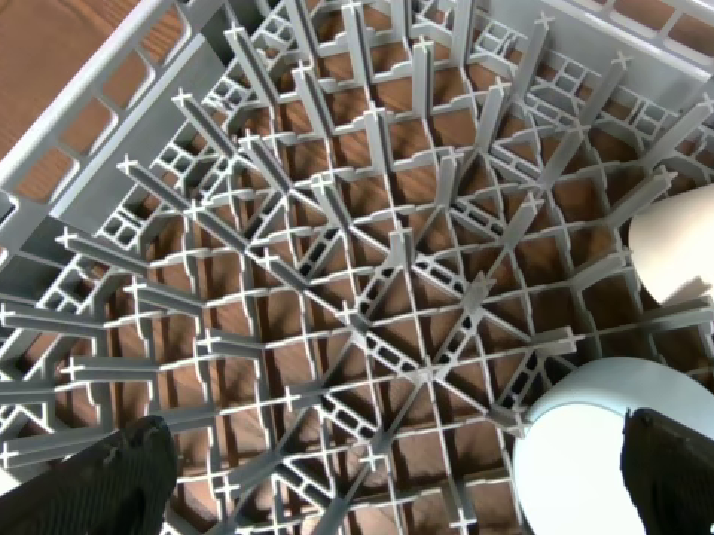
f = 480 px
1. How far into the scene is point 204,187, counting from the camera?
That's 37.4 cm.
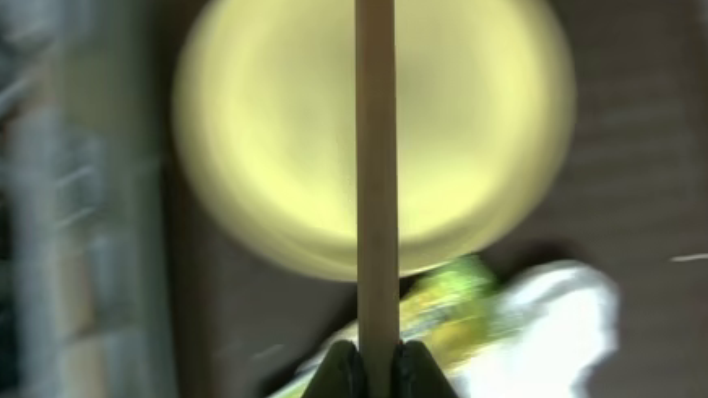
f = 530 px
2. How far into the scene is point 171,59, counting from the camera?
That's 28.3 cm.
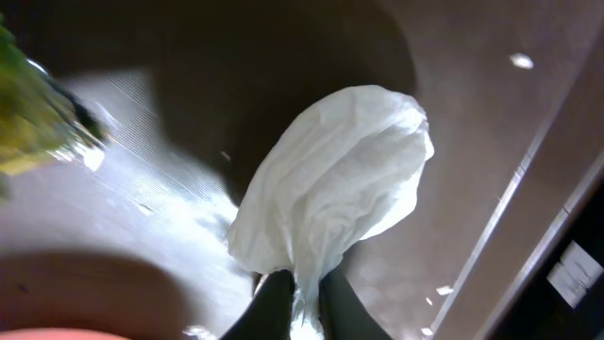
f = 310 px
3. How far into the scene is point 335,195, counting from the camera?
That's 8.4 cm.
